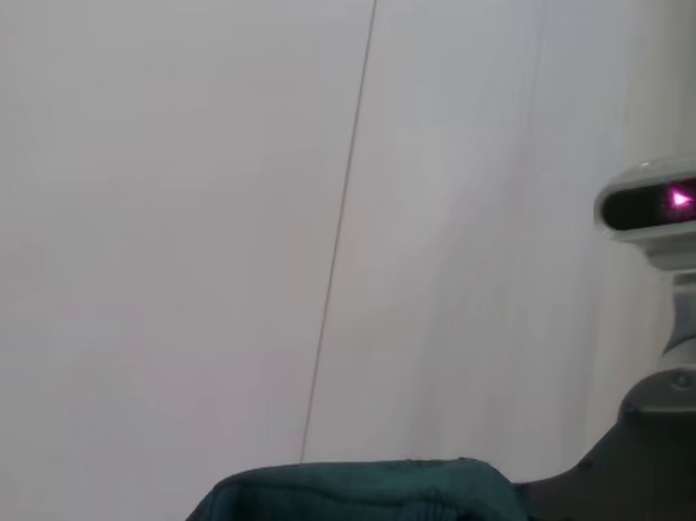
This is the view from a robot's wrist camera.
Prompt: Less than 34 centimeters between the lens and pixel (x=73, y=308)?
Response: No

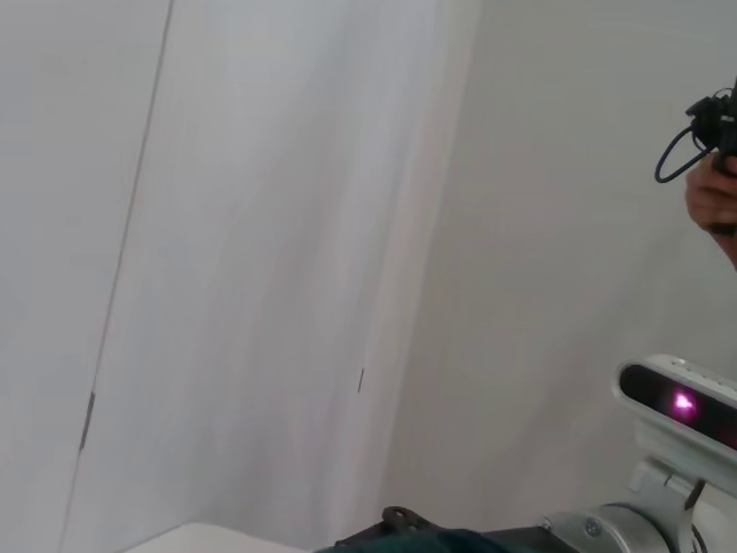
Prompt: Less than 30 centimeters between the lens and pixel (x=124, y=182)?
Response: No

